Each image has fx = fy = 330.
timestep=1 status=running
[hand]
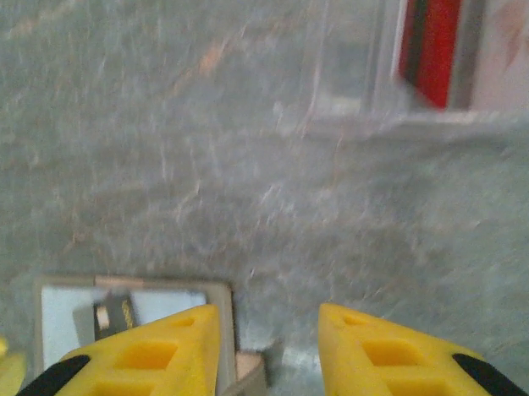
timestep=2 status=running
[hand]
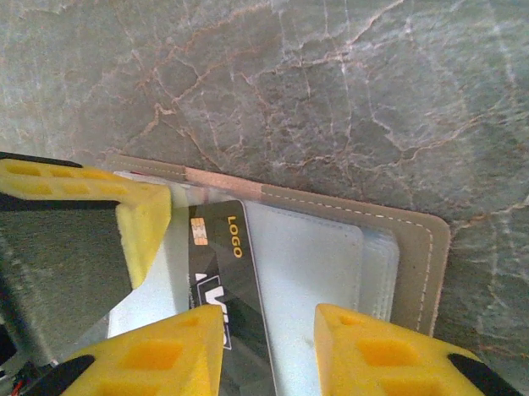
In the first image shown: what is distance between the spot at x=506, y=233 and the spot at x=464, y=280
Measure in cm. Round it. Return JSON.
{"result_cm": 3}

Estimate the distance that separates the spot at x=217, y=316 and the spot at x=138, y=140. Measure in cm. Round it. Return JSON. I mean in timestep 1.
{"result_cm": 15}

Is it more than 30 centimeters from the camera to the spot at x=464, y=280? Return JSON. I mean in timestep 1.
{"result": false}

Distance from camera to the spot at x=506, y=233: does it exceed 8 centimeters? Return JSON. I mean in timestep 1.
{"result": true}

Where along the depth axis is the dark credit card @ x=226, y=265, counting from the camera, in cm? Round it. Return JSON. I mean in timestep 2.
{"result_cm": 13}

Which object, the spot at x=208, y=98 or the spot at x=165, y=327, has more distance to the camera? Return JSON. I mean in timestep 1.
{"result": "spot at x=208, y=98"}

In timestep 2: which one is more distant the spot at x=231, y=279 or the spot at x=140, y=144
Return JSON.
{"result": "spot at x=140, y=144"}

